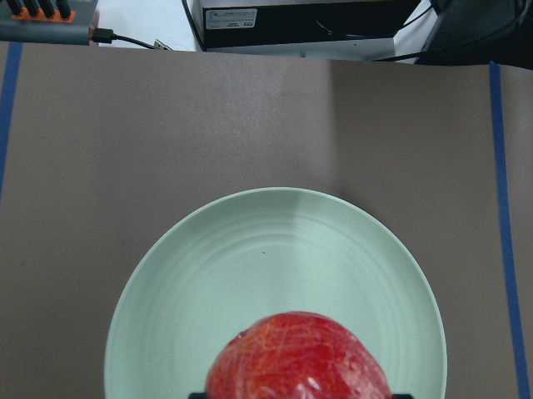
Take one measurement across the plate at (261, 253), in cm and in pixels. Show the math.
Physical size ≈ 21.7 cm
Opposite edges: (121, 293), (431, 292)
Size in the image = √((431 − 121)² + (293 − 292)²) = 310 px
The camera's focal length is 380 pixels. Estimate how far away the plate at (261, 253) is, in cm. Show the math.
Distance from the camera = focal length × physical size / size in the image = 380 × 21.7 / 310 = 26.6 cm
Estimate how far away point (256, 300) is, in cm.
28.6
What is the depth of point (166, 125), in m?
0.307
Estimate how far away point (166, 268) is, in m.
0.270
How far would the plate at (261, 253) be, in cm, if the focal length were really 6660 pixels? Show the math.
Distance from the camera = focal length × physical size / size in the image = 6660 × 21.7 / 310 = 466.2 cm
